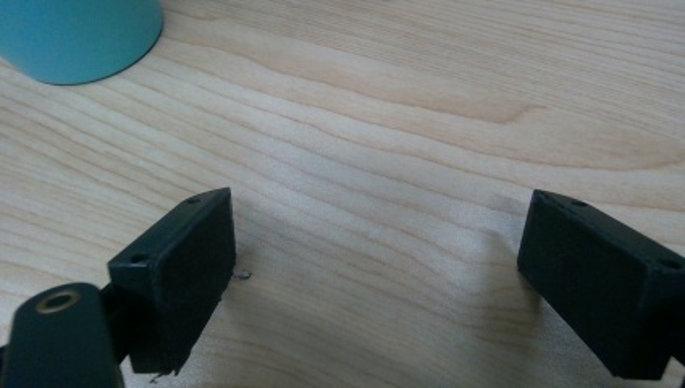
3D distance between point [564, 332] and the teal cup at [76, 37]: 0.175 metres
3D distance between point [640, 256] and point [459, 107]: 0.079 metres
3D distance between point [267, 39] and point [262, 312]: 0.108 metres
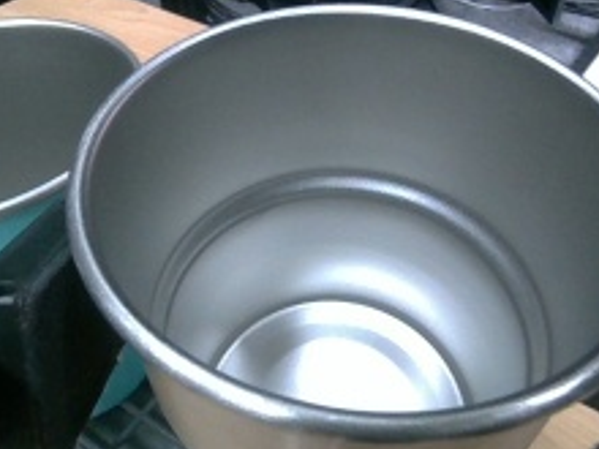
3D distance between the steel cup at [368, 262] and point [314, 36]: 0.051 metres
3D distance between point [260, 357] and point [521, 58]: 0.075 metres
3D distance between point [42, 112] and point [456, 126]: 0.140 metres
